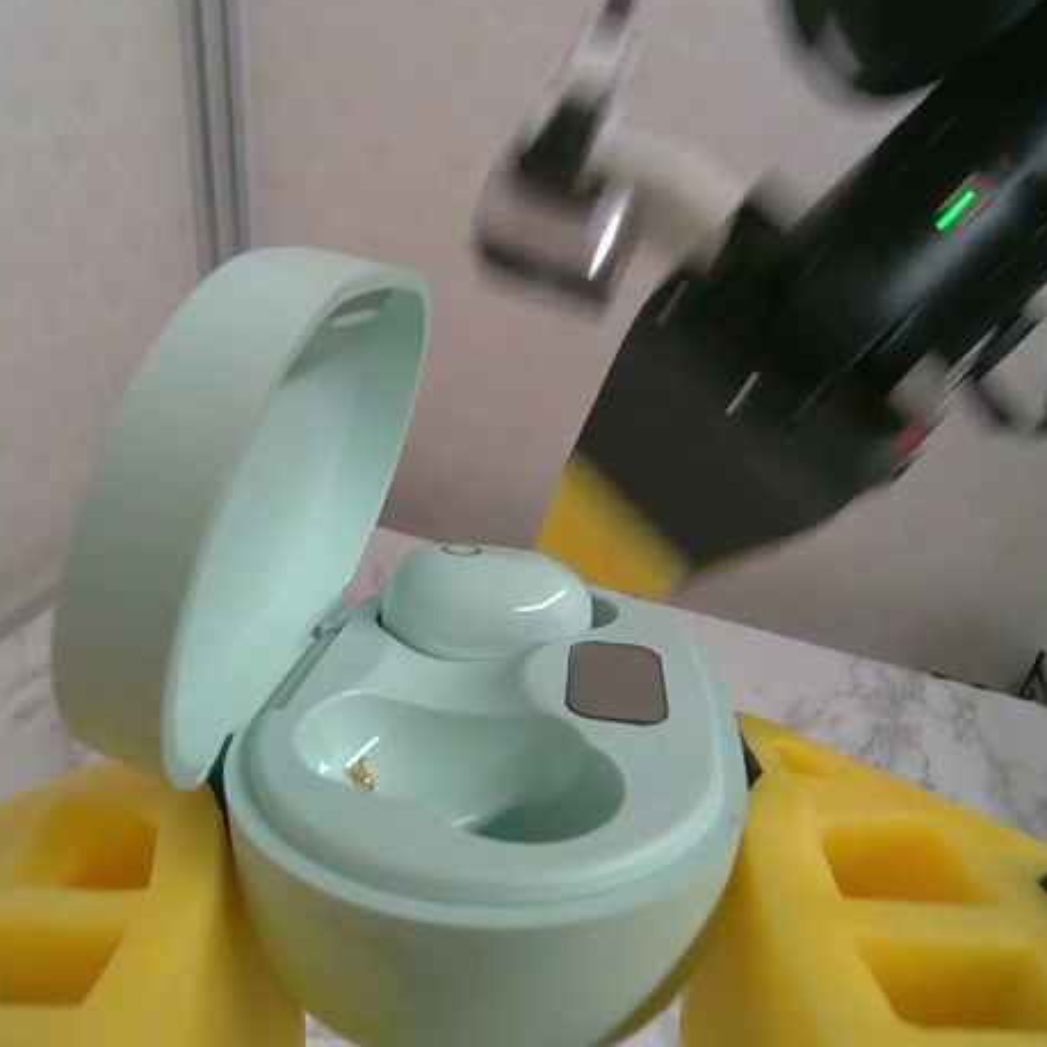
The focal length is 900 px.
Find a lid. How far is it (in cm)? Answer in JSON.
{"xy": [277, 509], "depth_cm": 9.3}
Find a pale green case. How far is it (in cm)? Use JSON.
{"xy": [500, 881], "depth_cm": 5.4}
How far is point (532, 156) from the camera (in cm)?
22.9
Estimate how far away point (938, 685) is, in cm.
65.1
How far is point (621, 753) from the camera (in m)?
0.069
